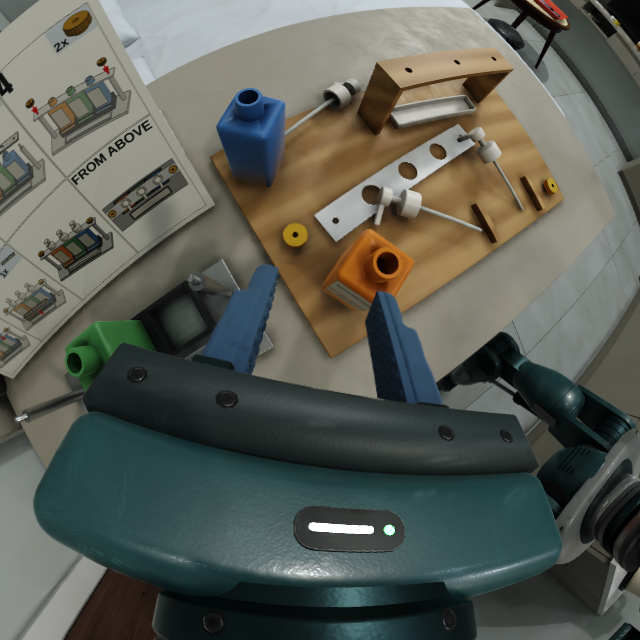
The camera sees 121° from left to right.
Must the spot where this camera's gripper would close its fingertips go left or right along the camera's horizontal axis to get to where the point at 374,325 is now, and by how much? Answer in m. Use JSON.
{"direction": "right", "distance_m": 0.023}

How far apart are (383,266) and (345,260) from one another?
3.5 cm

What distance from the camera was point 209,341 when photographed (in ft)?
0.29

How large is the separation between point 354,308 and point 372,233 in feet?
0.34

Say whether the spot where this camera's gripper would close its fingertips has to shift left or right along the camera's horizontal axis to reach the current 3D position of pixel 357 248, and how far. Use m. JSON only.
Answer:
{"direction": "right", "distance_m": 0.027}

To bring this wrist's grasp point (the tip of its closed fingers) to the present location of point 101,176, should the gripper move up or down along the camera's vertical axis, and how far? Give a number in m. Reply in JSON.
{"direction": "up", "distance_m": 0.126}

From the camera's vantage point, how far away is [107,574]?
321 mm

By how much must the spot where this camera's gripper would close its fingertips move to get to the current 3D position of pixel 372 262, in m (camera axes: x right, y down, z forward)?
(0.035, -0.028, 0.056)

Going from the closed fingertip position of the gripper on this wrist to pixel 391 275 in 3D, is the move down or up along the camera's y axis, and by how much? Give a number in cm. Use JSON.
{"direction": "up", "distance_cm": 1.9}

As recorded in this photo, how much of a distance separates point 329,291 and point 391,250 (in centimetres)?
11.3

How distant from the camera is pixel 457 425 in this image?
67 mm

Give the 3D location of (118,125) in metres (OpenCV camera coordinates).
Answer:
(-0.181, -0.175, 0.189)

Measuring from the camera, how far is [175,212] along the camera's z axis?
11.84 inches

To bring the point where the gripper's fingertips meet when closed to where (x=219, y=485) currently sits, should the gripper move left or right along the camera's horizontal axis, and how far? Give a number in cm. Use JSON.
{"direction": "left", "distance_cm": 1.8}

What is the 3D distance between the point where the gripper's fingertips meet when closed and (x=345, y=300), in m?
0.15

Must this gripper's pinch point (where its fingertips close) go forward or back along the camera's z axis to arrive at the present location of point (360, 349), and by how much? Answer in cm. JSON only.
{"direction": "forward", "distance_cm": 19.9}

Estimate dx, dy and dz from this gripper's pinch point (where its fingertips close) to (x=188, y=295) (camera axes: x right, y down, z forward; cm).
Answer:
(-15.0, -1.5, 16.6)

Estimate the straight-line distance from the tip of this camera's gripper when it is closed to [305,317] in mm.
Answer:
186

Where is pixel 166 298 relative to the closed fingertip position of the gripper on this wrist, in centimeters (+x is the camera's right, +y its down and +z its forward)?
(-16.5, -1.0, 14.1)

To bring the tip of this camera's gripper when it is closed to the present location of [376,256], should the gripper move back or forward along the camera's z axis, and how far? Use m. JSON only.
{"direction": "forward", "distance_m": 0.056}
